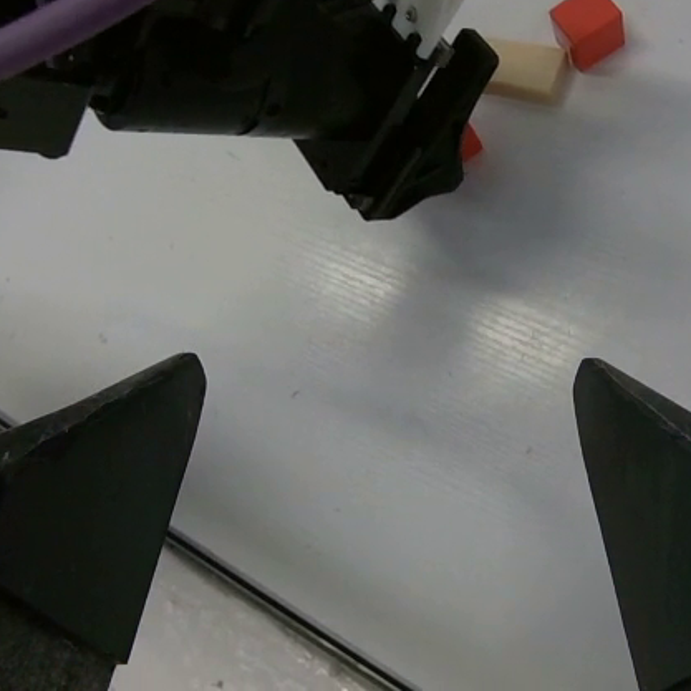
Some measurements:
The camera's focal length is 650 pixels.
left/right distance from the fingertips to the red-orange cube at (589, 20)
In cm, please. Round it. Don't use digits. right: ten centimetres
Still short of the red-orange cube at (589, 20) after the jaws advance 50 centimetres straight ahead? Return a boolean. false
